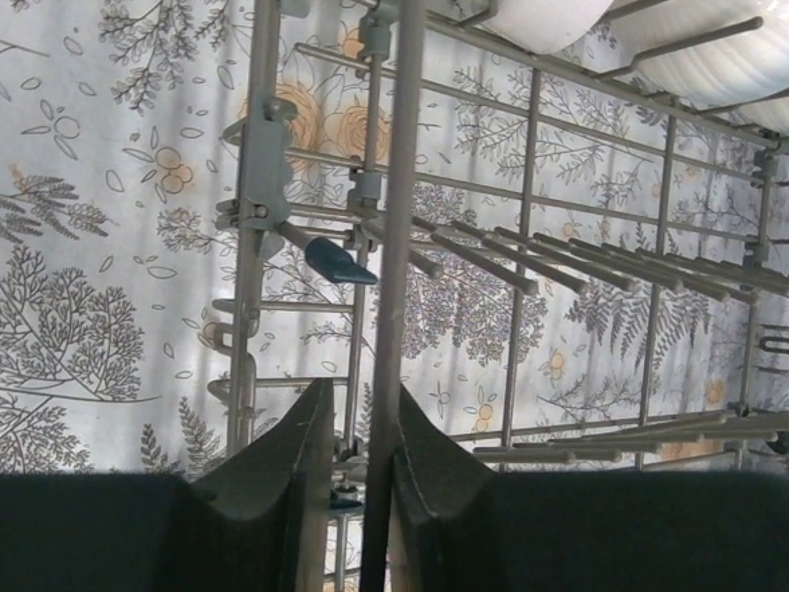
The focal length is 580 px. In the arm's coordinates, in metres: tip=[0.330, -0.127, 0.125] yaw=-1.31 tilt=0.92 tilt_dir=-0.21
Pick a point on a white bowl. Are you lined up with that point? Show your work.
White bowl: pixel (738, 69)
Going straight down, the gripper lands at: (232, 336)
Gap right in the image ≈ 0.191 m
Gap up in the image ≈ 0.114 m
Image right, in the arm's axes = (cos(yaw), sin(yaw)) = (cos(-1.31), sin(-1.31)) = (0.258, -0.966)
Image up, in the arm's axes = (-sin(yaw), cos(yaw)) = (0.966, 0.258)
Move = gap right × image right + gap up × image up = 0.191 × (0.258, -0.966) + 0.114 × (0.966, 0.258) = (0.159, -0.155) m
New position = tip + move = (0.330, -0.127) + (0.159, -0.155) = (0.489, -0.282) m
Length of the move = √(0.159² + (-0.155)²) = 0.222 m
Lined up (within 0.02 m)? 0.222 ≥ 0.02, so no
